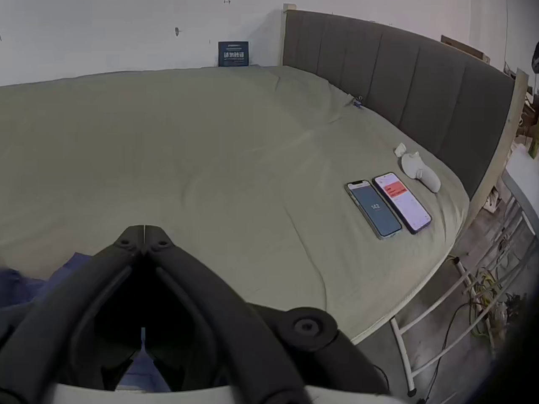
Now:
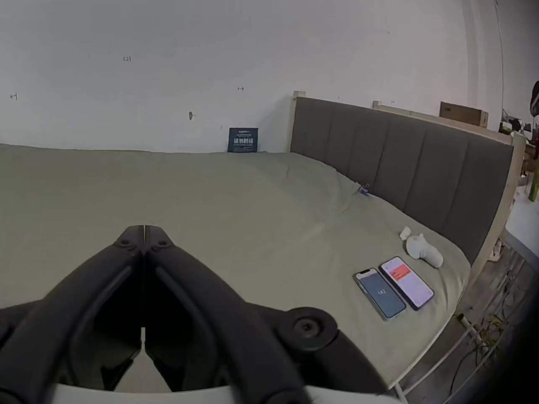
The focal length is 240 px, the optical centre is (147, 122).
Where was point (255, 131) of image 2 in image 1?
[245, 44]
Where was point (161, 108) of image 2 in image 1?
[146, 27]
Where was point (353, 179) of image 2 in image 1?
[346, 90]
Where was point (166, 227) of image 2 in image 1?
[149, 135]
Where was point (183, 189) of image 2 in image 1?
[169, 101]
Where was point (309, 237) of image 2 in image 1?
[297, 143]
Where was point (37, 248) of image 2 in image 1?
[25, 169]
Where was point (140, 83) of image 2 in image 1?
[122, 4]
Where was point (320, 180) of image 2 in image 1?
[311, 91]
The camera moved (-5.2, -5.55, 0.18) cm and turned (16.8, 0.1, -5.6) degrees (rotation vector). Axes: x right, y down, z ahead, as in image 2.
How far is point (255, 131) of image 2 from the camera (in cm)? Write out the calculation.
Match in image 1: (245, 44)
Lens distortion: too large to triangulate
Depth ≈ 127.2 cm
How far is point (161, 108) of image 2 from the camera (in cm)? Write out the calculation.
Match in image 1: (146, 27)
Lens distortion: small
Without the rotation = (146, 27) rotated by (-16.8, -0.1, 5.6) degrees = (151, 102)
Parallax in x = 151 − 161 = -10 px
Pixels from centre = 151 − 147 = 4 px
Depth = (focal length × move right − pixels from centre × move ahead) ÷ parallax = (240 × (-5.2) − 4 × 0.18) ÷ (-10) = (-1248 − 0.72) ÷ (-10) = -1248.72 ÷ (-10) = 124.9 cm
